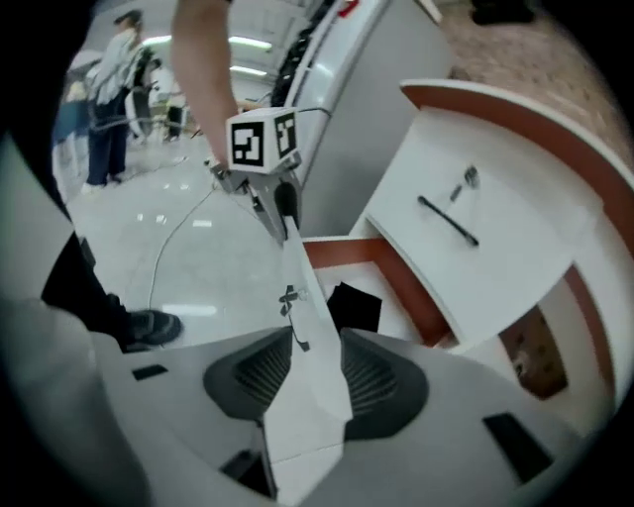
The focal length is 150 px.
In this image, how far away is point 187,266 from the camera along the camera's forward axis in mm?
489

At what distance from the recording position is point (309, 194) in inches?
26.32

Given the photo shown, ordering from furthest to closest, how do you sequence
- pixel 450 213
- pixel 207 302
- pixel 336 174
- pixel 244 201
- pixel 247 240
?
pixel 244 201
pixel 247 240
pixel 336 174
pixel 207 302
pixel 450 213

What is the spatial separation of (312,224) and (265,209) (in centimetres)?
62.4

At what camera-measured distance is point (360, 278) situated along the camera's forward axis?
0.399 m

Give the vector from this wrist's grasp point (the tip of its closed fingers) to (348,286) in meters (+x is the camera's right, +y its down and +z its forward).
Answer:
(0.078, 0.025, 0.254)

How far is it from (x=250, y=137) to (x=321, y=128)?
19.69 inches

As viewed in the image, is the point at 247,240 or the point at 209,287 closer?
the point at 209,287

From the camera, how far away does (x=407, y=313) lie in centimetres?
35.0

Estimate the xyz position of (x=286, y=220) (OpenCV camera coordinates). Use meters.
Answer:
(-0.058, -0.062, 0.258)

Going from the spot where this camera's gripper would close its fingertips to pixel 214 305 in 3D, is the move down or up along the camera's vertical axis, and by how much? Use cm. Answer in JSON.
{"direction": "down", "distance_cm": 12.5}

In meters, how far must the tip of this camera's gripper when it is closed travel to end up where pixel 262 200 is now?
0.164

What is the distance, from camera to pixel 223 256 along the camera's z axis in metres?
0.599

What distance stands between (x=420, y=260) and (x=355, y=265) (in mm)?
226

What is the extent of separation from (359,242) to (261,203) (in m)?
0.255

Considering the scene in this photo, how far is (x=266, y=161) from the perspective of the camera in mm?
139

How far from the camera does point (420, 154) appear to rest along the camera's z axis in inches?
7.83

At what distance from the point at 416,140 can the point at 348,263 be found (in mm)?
335

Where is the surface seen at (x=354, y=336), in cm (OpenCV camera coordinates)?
(2.3, 5.4, 9.0)

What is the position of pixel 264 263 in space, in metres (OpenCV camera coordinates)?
(-0.254, 0.041, 0.671)

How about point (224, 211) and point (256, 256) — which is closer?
point (256, 256)

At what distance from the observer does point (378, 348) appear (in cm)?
7.0

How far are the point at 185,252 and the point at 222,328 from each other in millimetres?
388

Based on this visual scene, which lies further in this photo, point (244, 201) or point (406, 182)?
point (244, 201)

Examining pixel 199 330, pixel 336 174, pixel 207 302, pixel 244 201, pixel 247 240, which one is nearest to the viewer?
pixel 199 330

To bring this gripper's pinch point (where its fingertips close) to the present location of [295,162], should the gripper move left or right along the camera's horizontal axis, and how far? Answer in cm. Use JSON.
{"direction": "left", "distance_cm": 2.6}

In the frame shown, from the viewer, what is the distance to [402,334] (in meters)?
0.308
